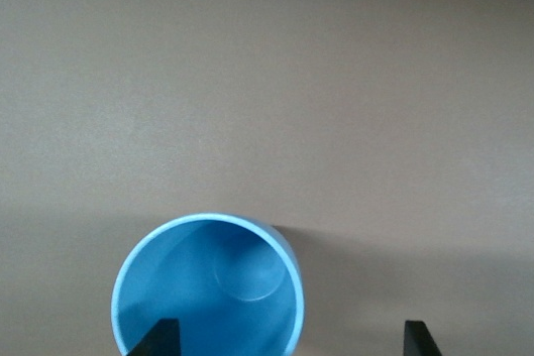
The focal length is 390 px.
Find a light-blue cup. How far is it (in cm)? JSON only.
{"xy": [219, 272], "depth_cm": 25.4}
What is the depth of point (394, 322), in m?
0.262
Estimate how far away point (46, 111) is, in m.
0.263
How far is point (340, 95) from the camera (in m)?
0.266
